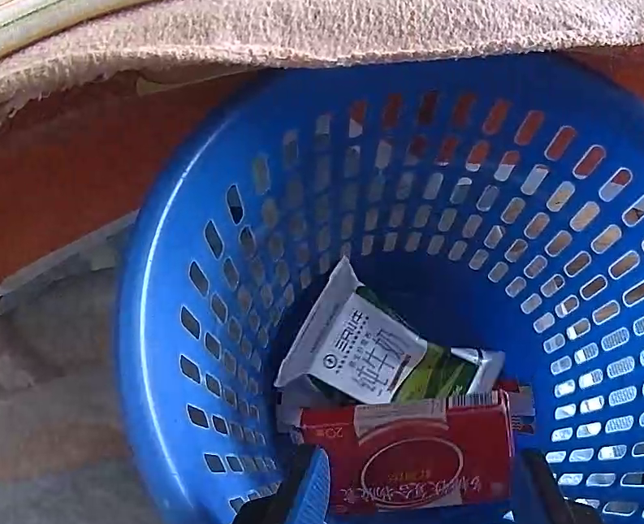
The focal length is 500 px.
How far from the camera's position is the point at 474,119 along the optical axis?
0.235 metres

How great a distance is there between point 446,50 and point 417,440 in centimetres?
26.1

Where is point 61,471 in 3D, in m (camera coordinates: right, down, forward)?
(-0.222, 0.158, 0.344)

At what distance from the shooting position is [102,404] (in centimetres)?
36.7

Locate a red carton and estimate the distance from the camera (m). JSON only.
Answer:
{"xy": [422, 461], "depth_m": 0.313}

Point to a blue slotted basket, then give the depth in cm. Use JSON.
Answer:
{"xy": [618, 274], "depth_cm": 23.9}

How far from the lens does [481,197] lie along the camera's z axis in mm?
286

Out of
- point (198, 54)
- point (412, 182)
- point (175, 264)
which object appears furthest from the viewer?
point (412, 182)

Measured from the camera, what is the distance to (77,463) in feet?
1.142

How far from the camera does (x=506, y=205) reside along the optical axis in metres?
0.282

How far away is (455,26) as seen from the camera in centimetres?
12.3

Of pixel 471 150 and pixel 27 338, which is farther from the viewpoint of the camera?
pixel 27 338

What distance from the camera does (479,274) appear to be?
1.145ft

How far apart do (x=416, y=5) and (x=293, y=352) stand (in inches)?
10.14

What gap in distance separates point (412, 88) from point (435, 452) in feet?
0.760

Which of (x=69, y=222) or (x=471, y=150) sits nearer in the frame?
(x=69, y=222)

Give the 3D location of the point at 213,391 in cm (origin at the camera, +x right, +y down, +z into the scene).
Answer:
(-4.7, 5.2, 20.2)

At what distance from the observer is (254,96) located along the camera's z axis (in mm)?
173

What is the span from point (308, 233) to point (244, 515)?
0.208m
